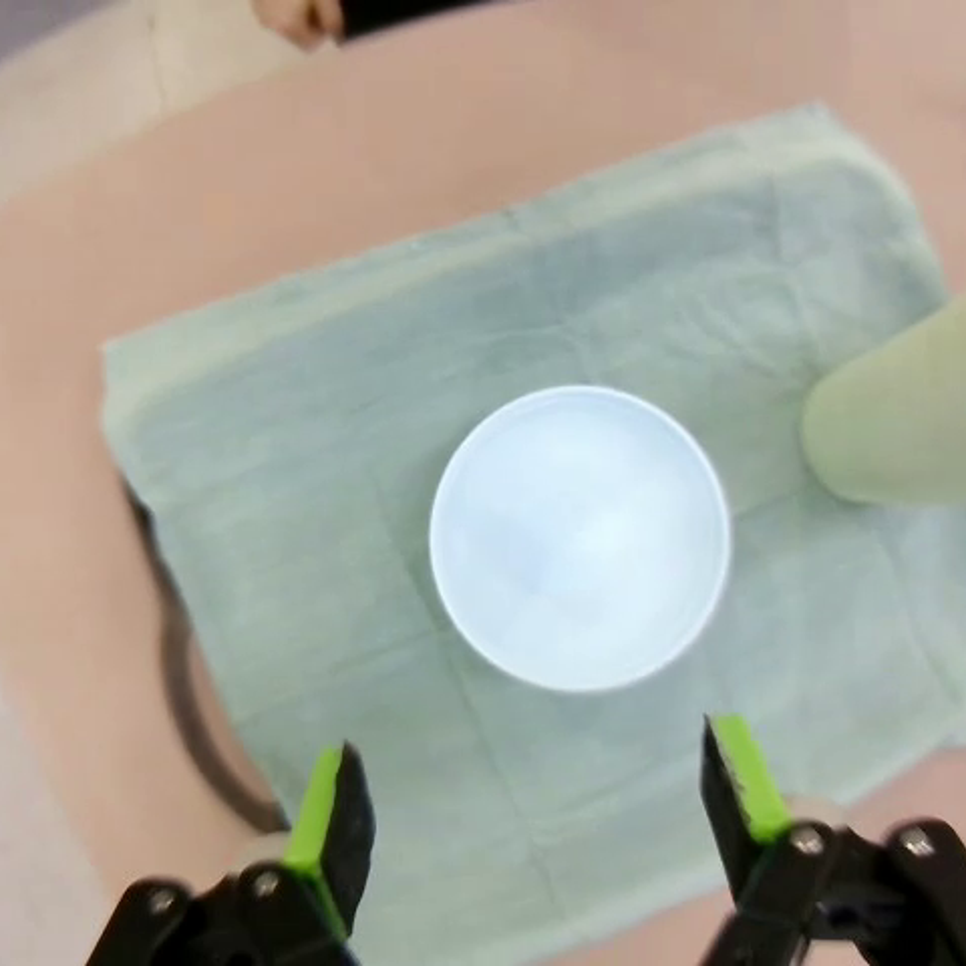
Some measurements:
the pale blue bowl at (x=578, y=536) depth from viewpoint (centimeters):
30.3
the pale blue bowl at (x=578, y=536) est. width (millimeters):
121
